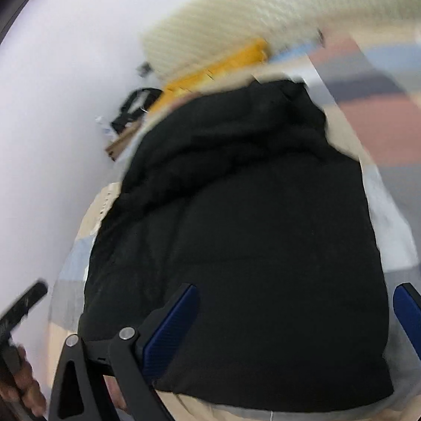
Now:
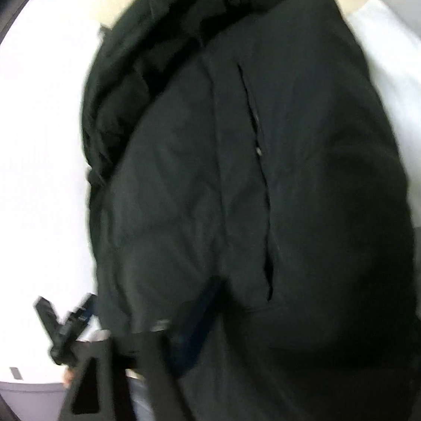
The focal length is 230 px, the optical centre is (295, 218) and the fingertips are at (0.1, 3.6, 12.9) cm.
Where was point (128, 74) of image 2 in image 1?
[216, 150]
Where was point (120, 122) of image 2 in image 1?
[192, 177]
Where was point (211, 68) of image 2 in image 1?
[280, 179]
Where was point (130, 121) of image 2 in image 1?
[200, 180]
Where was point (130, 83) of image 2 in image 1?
[216, 157]
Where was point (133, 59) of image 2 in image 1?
[227, 143]
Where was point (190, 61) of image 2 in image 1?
[261, 165]
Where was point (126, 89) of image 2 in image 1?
[211, 159]
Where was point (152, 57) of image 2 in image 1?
[241, 149]
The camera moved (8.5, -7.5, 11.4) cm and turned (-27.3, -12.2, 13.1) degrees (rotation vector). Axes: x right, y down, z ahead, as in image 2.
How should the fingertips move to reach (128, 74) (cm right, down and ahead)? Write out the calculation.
Match in image 1: (216, 150)
Lens distortion: too large to triangulate
Estimated depth ≈ 15.7 cm
Right of the camera ≈ -17.7 cm
Down from the camera ≈ -15.2 cm
From the fingertips = (right, down, depth) − fingertips = (-17.7, -15.2, 15.7) − (0.1, 3.6, 12.9) = (-17.8, -18.8, 2.8) cm
If I closed now, would that point be between the fingertips? no
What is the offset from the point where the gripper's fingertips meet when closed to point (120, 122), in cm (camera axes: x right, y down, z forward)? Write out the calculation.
Match in image 1: (192, 177)
Lens distortion: too large to triangulate
Estimated depth ≈ 19.8 cm
Right of the camera ≈ -21.0 cm
Down from the camera ≈ -11.5 cm
From the fingertips = (right, down, depth) − fingertips = (-21.0, -11.5, 19.8) − (0.1, 3.6, 12.9) = (-21.1, -15.1, 6.9) cm
If I closed now, would that point be between the fingertips? no
